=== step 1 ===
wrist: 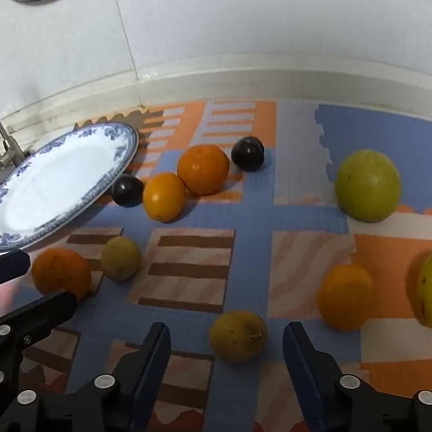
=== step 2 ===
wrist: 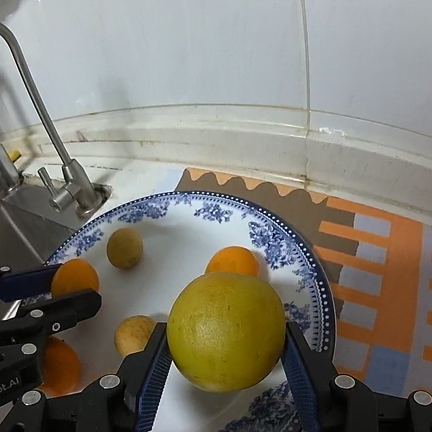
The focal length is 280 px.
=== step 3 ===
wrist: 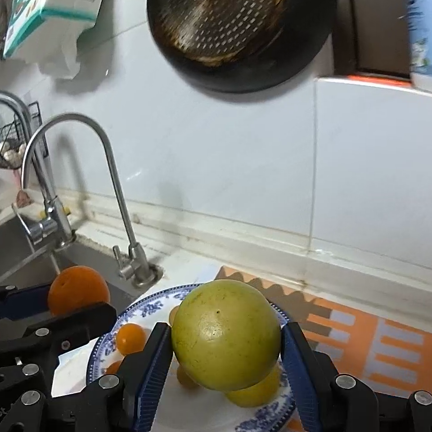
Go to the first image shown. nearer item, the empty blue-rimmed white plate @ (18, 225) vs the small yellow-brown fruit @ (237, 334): small yellow-brown fruit
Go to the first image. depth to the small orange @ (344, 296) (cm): 12.4
